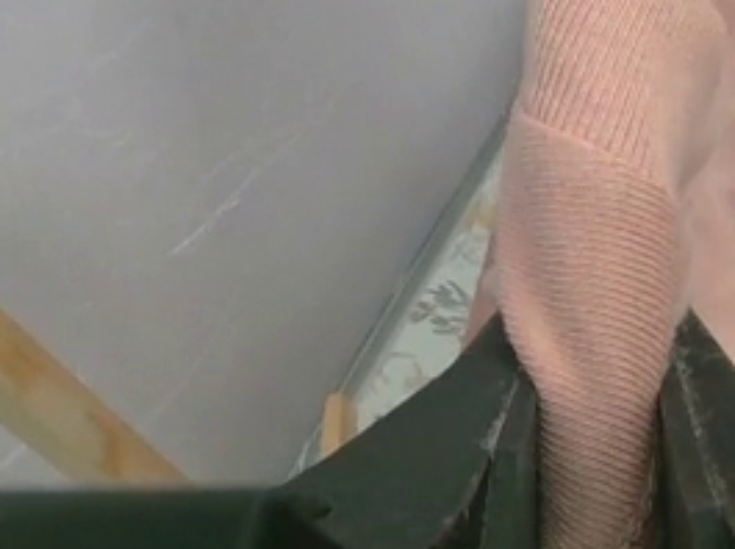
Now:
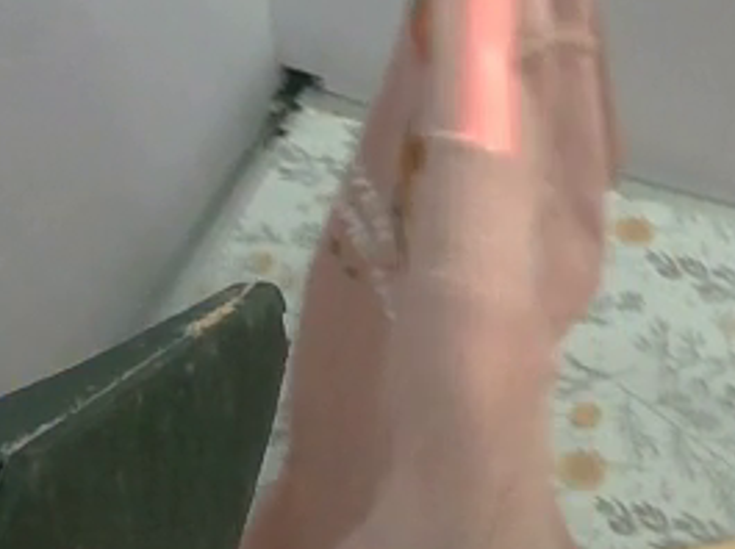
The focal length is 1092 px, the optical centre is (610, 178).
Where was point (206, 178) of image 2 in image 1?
[486, 97]
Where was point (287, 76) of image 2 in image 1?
out of view
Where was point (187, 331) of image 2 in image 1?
on the gripper
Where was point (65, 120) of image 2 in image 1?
[302, 29]
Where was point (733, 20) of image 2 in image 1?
out of view
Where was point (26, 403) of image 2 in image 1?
on the gripper
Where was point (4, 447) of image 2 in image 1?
on the gripper
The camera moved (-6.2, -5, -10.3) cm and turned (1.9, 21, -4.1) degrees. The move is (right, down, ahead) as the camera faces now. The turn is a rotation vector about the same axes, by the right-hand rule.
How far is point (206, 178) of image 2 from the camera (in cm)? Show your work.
In image 1: (486, 97)
Lens distortion: small
Corrected for the turn = (486, 97) rotated by (-1.9, -21, 4.1) degrees = (49, 101)
Disparity in x = 49 - 206 = -157 px
Pixels from centre = 49 - 610 = -561 px
Depth = (focal length × move right - pixels from centre × move ahead) / disparity = (1092 × (-6.2) - (-561) × (-10.3)) / (-157) = (-6770.4 - 5778.3) / (-157) = -12548.7 / (-157) = 79.9 cm
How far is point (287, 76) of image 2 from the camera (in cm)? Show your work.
In image 1: out of view, so can't triangulate
Depth by eye ≈ 89.8 cm
